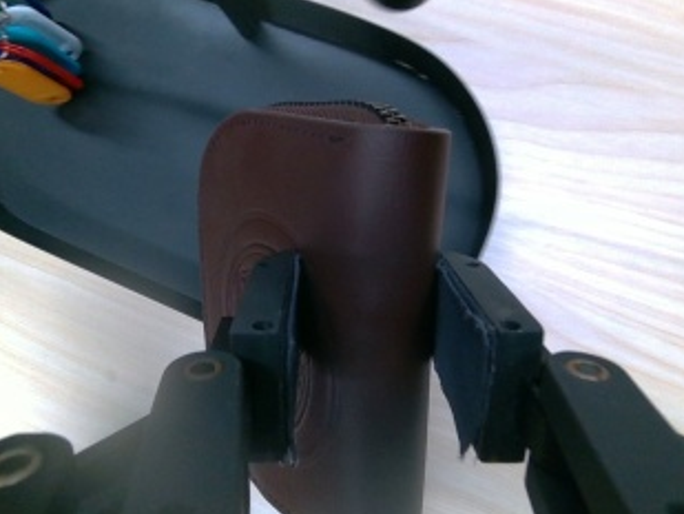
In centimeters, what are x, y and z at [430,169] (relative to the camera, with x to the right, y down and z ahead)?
(1.7, -1.7, 9.5)

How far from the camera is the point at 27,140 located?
0.26 metres

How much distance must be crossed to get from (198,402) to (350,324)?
0.134 feet

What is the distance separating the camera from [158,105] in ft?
0.83

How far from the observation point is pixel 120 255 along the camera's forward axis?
9.99 inches

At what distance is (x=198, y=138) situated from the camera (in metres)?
0.25

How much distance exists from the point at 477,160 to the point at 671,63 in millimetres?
100

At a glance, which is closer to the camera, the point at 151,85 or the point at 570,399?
the point at 570,399

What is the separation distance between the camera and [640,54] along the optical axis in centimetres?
23.1

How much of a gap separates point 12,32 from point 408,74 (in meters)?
0.18

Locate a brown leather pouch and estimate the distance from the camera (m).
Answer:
(330, 238), 0.098 m

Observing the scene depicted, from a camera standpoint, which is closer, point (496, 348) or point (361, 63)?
point (496, 348)

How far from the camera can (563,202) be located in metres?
0.23

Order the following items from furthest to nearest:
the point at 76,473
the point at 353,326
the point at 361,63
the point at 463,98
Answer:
the point at 361,63
the point at 463,98
the point at 353,326
the point at 76,473

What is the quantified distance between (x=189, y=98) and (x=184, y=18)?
0.04m

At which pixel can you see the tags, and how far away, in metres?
(21, 56), 0.213 metres

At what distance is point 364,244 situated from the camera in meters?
0.09

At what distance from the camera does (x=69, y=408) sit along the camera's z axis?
0.834 ft

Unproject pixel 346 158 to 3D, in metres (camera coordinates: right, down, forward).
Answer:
(0.001, -0.019, 0.093)
